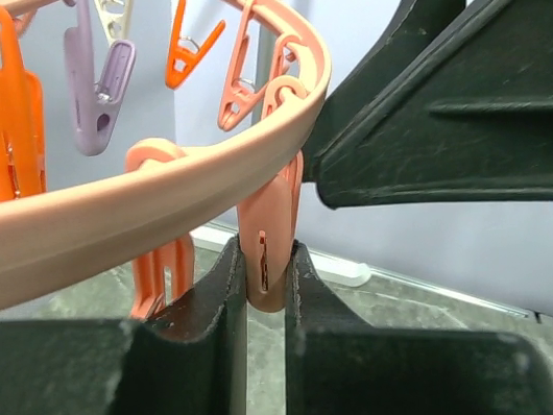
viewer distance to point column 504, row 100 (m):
0.100
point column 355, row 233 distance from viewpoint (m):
0.682
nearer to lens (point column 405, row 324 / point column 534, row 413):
point column 534, row 413
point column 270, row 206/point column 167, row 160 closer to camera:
point column 167, row 160
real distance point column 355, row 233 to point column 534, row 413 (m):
0.662
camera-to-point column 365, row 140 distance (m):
0.099
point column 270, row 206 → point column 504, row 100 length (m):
0.066
